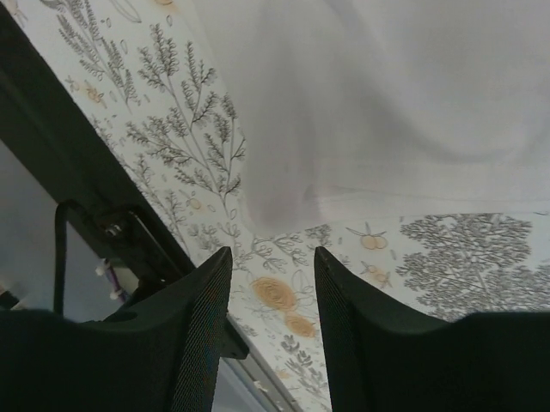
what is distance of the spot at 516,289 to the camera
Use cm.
Approx. 18.1cm.
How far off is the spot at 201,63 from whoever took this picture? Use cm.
Approx. 17.3cm.
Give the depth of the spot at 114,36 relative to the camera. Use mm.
Approx. 183mm.
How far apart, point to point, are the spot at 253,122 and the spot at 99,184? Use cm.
Approx. 16.5cm.
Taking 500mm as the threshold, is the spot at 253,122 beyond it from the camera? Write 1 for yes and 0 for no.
0
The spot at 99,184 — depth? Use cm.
Approx. 27.6cm.
